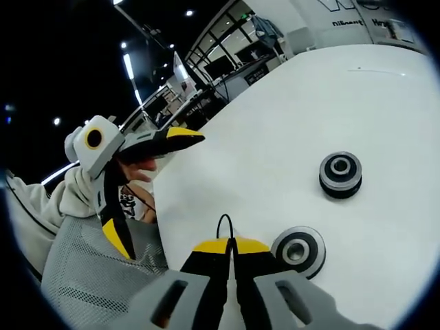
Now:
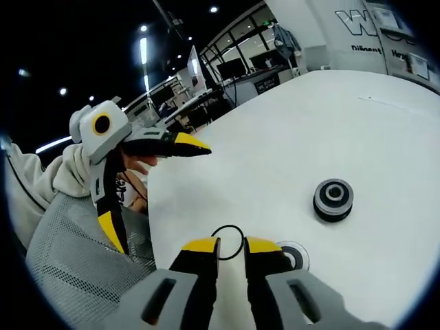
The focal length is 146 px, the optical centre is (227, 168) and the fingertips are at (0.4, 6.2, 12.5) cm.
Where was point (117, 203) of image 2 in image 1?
[119, 211]
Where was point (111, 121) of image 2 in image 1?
[102, 133]
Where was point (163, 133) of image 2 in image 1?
[154, 132]
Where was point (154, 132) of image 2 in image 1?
[146, 134]
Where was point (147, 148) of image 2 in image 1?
[142, 151]
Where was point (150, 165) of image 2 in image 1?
[150, 170]
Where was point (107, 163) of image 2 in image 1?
[106, 176]
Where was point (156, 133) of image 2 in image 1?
[148, 134]
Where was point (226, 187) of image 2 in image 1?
[229, 180]
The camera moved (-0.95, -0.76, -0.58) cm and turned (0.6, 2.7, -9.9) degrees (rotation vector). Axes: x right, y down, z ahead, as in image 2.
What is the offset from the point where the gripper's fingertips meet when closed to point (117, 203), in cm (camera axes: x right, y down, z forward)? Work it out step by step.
Match in image 1: (119, 211)
Lens distortion: too large to triangulate
Depth by eye ≈ 13.3 cm
Right of the camera ≈ -13.2 cm
Down from the camera ≈ 4.1 cm
From the fingertips = (right, down, depth) − fingertips = (-13.2, 4.1, 13.3) − (0.4, 6.2, 12.5) = (-13.6, -2.1, 0.8) cm
Between the fingers? no
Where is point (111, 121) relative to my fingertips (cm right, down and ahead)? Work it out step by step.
Match in image 1: (102, 133)
Lens distortion: too large to triangulate
Depth by eye ≈ 13.5 cm
Right of the camera ≈ -14.9 cm
Down from the camera ≈ -6.1 cm
From the fingertips = (right, down, depth) − fingertips = (-14.9, -6.1, 13.5) − (0.4, 6.2, 12.5) = (-15.3, -12.3, 1.0) cm
Between the fingers? no
